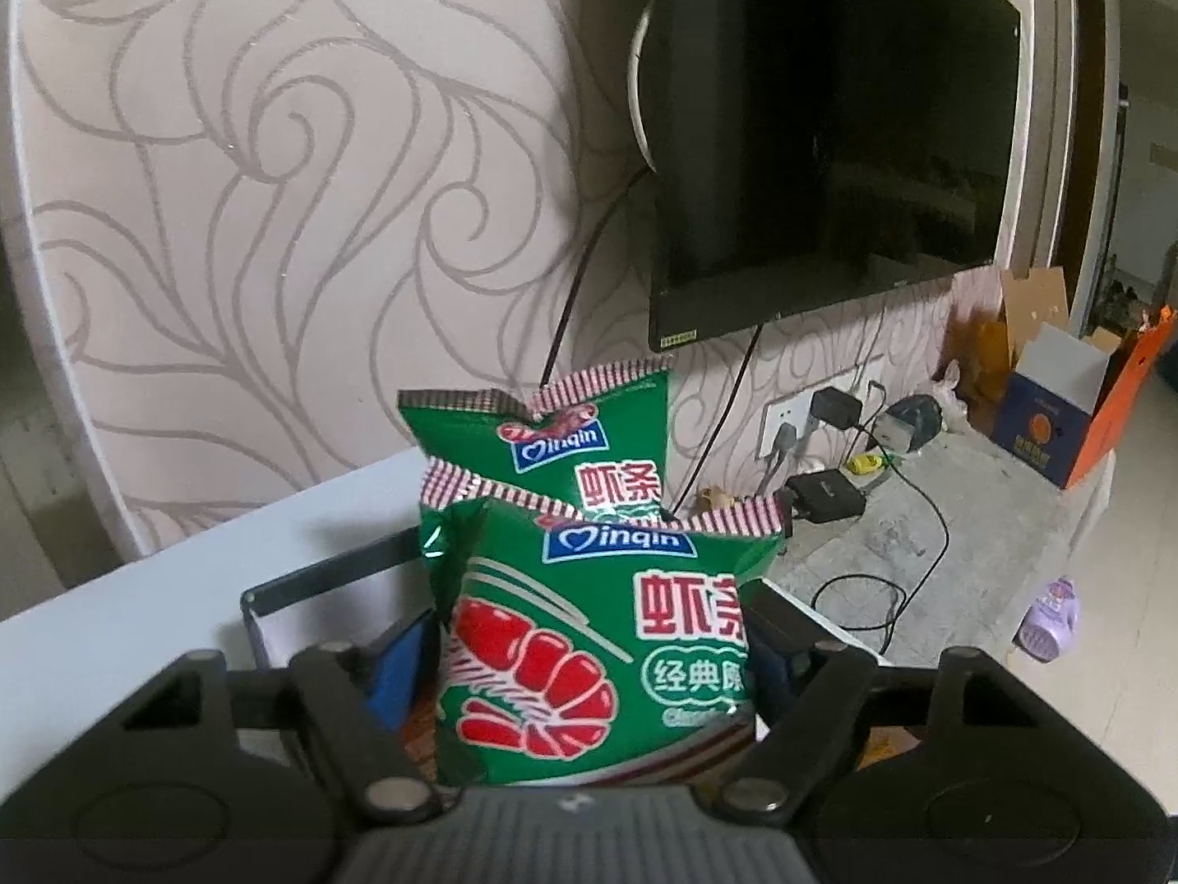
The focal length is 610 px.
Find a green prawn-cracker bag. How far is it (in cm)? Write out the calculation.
Position in the image: (589, 444)
Opposite edges: (431, 457), (666, 436)
Apparent size = √((666 - 431)² + (457 - 436)²) = 236 px
True size ≈ 8.5 cm
Depth = focal length × true size / apparent size = 610 × 8.5 / 236 = 22.0 cm
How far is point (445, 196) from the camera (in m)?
0.419
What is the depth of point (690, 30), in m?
0.368
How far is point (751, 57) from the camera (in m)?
0.412
